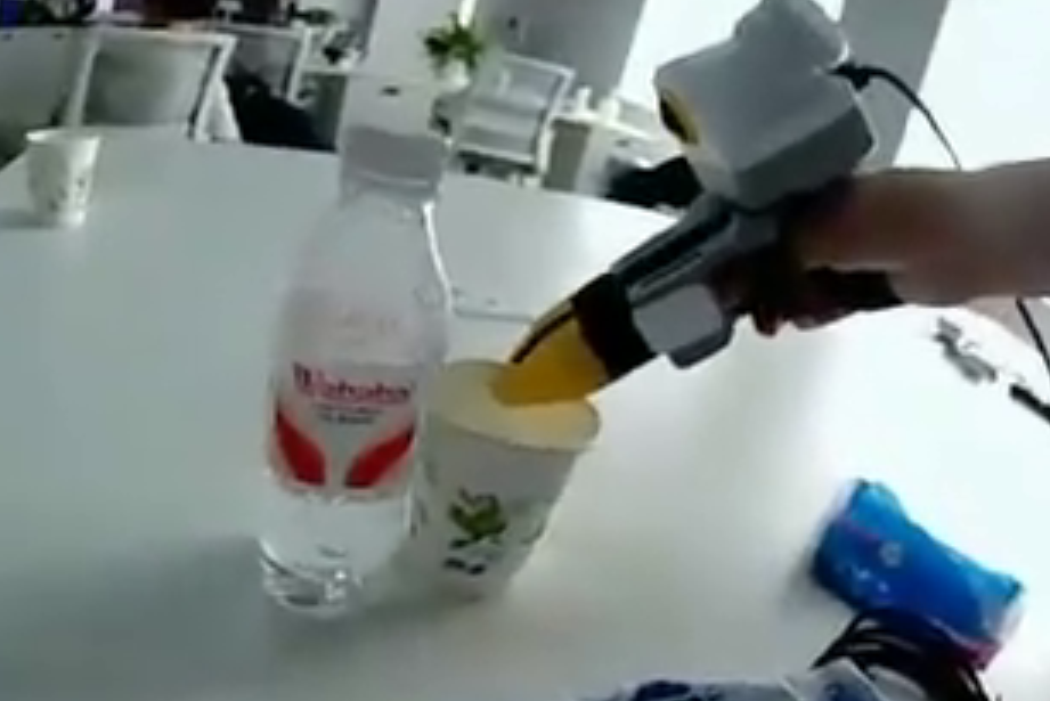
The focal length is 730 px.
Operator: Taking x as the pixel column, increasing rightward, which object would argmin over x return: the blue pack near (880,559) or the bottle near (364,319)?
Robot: the bottle
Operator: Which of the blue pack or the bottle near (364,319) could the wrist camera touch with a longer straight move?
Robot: the blue pack
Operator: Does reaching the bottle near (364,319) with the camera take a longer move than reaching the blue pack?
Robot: no
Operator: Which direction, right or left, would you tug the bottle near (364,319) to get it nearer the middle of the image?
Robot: right
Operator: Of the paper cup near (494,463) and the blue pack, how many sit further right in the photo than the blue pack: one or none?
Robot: none
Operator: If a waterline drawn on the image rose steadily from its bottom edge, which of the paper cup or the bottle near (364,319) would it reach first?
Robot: the paper cup
